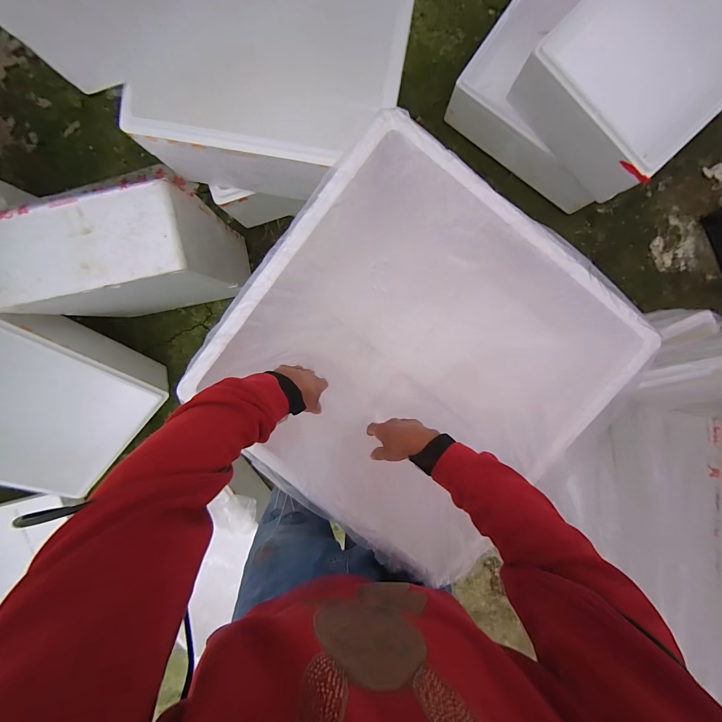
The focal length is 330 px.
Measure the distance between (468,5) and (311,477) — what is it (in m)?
1.571

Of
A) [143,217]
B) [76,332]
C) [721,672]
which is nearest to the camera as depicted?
[721,672]

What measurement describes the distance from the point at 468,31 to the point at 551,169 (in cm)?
58.0

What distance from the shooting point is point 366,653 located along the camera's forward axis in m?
0.209

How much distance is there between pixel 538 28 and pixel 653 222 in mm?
751

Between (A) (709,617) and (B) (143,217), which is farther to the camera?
(B) (143,217)

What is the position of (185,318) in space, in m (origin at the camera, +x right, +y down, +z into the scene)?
(-0.668, -0.162, 1.253)

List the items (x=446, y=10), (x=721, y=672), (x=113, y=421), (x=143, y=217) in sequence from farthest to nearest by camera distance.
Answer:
(x=113, y=421) > (x=446, y=10) > (x=143, y=217) > (x=721, y=672)

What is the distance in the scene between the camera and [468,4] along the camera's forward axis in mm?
1113

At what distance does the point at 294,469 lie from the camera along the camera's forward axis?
0.460 m

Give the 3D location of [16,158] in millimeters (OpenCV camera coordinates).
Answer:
(-1218, -716, 1164)

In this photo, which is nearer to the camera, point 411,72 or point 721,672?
point 721,672

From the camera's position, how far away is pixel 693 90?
0.822m

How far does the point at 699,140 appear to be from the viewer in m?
1.152

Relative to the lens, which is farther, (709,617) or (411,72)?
(411,72)

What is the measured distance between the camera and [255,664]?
0.195 metres

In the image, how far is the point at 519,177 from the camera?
1.137 m

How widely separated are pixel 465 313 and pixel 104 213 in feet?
2.606

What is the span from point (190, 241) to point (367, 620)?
80.3 cm

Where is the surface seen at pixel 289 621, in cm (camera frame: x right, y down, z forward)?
(-5.0, 18.1, 23.0)

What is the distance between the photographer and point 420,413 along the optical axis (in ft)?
1.976

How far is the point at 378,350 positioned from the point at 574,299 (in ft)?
0.995

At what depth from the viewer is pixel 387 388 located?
61.0cm
